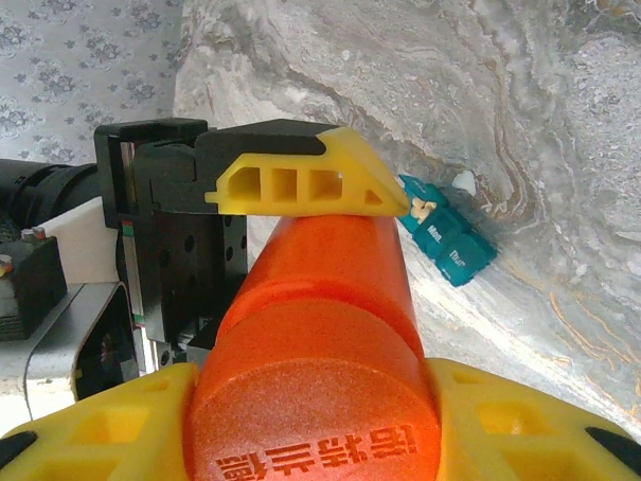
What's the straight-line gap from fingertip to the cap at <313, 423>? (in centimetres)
Something like 2.1cm.

